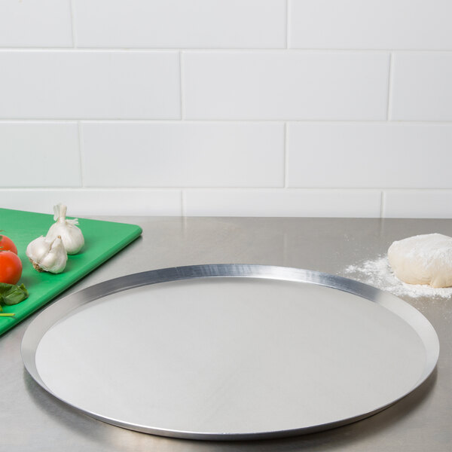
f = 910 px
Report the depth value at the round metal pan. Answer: 982 mm
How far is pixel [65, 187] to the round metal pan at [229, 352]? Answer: 516 mm
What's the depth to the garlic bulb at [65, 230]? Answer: 1188 mm
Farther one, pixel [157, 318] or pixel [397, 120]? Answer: pixel [397, 120]
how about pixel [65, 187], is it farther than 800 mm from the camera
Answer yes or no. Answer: yes
